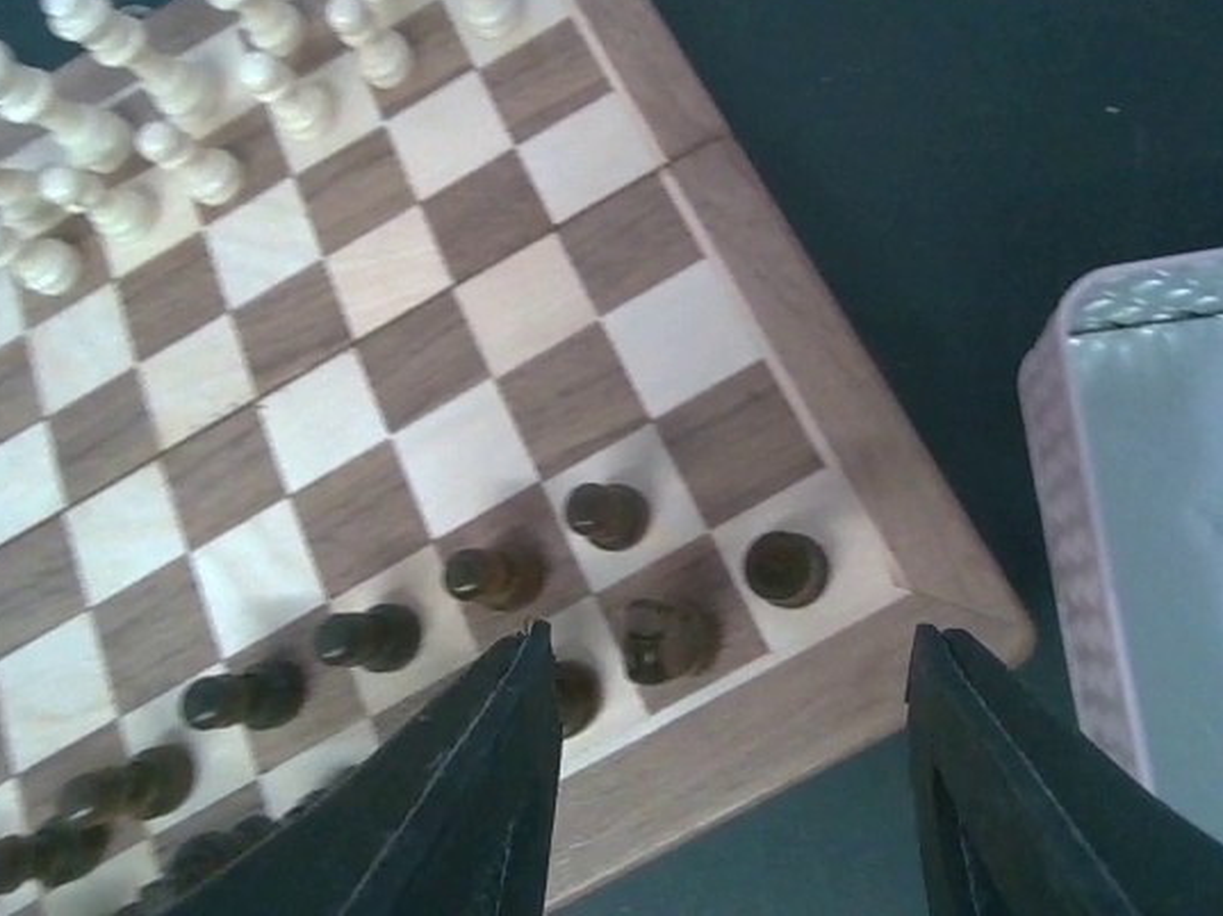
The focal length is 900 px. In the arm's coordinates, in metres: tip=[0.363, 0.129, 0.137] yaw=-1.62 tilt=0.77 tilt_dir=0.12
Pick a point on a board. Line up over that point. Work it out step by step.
Board: pixel (524, 283)
Going straight down, the gripper lands at: (807, 665)
Gap right in the picture: about -0.069 m
Gap up in the picture: about 0.094 m
Picture right, in the arm's axes = (cos(yaw), sin(yaw)) = (cos(-1.62), sin(-1.62)) = (-0.049, -0.999)
Picture up, in the arm's axes = (-sin(yaw), cos(yaw)) = (0.999, -0.049)
Move = gap right * picture right + gap up * picture up = -0.069 * (-0.049, -0.999) + 0.094 * (0.999, -0.049) = (0.097, 0.064) m
Target = tip + move = (0.363, 0.129) + (0.097, 0.064) = (0.460, 0.193) m
Length of the move = sqrt(0.097^2 + 0.064^2) = 0.116 m
Lined up before the move (within 0.02 m)? 0.116 >= 0.02, so no
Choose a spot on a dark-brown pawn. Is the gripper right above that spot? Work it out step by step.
Dark-brown pawn: pixel (606, 516)
Going straight down, the gripper lands at: (807, 665)
Gap right in the picture: about -0.040 m
Gap up in the picture: about 0.030 m
Picture right, in the arm's axes = (cos(yaw), sin(yaw)) = (cos(-1.62), sin(-1.62)) = (-0.049, -0.999)
Picture up, in the arm's axes = (-sin(yaw), cos(yaw)) = (0.999, -0.049)
Move = gap right * picture right + gap up * picture up = -0.040 * (-0.049, -0.999) + 0.030 * (0.999, -0.049) = (0.032, 0.038) m
Target = tip + move = (0.363, 0.129) + (0.032, 0.038) = (0.395, 0.167) m
Length of the move = sqrt(0.032^2 + 0.038^2) = 0.050 m
Lined up (within 0.02 m)? 0.050 >= 0.02, so no
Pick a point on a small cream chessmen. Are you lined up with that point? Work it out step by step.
Small cream chessmen: pixel (272, 21)
Going straight down, the gripper lands at: (807, 665)
Gap right in the picture: about -0.149 m
Gap up in the picture: about 0.178 m
Picture right, in the arm's axes = (cos(yaw), sin(yaw)) = (cos(-1.62), sin(-1.62)) = (-0.049, -0.999)
Picture up, in the arm's axes = (-sin(yaw), cos(yaw)) = (0.999, -0.049)
Move = gap right * picture right + gap up * picture up = -0.149 * (-0.049, -0.999) + 0.178 * (0.999, -0.049) = (0.185, 0.140) m
Target = tip + move = (0.363, 0.129) + (0.185, 0.140) = (0.548, 0.269) m
Length of the move = sqrt(0.185^2 + 0.140^2) = 0.232 m
Lined up (within 0.02 m)? 0.232 >= 0.02, so no
